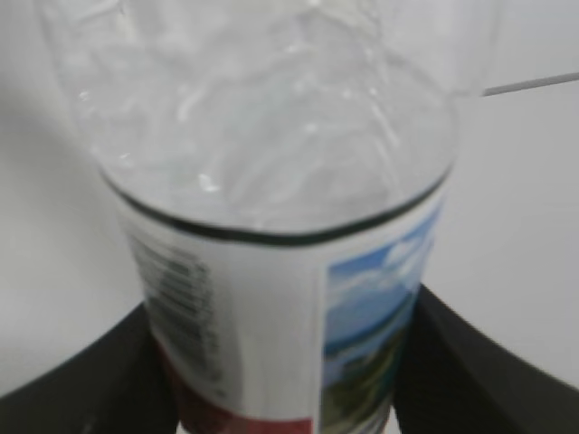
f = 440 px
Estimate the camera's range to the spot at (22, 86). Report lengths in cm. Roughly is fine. Roughly 20 cm.
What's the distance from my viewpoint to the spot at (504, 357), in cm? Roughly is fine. Somewhere near 8 cm.
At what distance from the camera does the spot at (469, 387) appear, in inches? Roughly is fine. Roughly 3 in from the viewpoint.
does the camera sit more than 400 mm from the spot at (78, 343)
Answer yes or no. No.
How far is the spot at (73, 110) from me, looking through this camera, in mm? Depth: 221 mm.
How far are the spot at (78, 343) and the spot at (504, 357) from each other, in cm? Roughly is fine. I'd say 19 cm.
